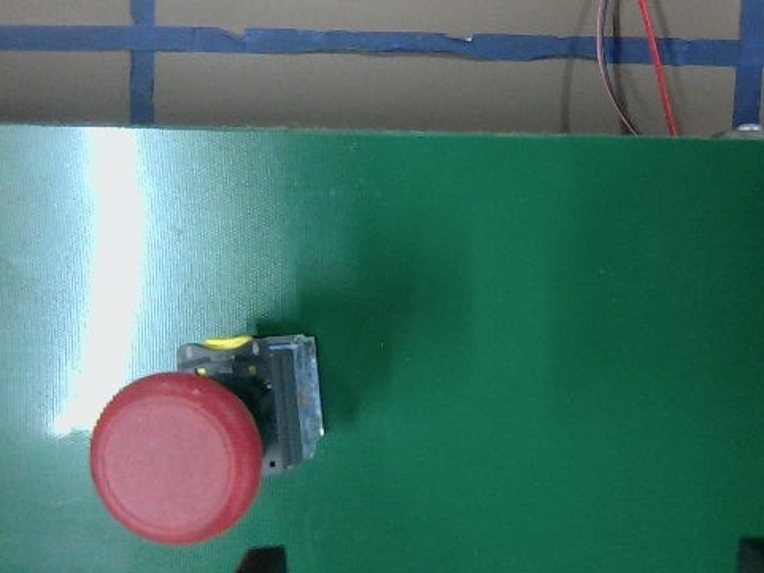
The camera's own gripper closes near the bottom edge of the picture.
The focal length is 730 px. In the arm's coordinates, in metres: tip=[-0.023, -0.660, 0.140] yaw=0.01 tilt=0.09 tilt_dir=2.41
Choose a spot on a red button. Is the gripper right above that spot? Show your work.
Red button: at (177, 461)
Going straight down, the gripper lands at: (508, 478)
Gap right in the picture: about -0.074 m
Gap up in the picture: about 0.022 m
Picture right, in the arm's axes = (cos(yaw), sin(yaw)) = (cos(0.01), sin(0.01)) = (1.000, 0.010)
Picture up, in the arm's axes = (-sin(yaw), cos(yaw)) = (-0.010, 1.000)
Move = gap right * picture right + gap up * picture up = -0.074 * (1.000, 0.010) + 0.022 * (-0.010, 1.000) = (-0.074, 0.021) m
New position = tip + move = (-0.023, -0.660) + (-0.074, 0.021) = (-0.097, -0.639) m
Distance to move = sqrt((-0.074)^2 + 0.021^2) = 0.077 m
Lined up (within 0.02 m)? 0.077 >= 0.02, so no
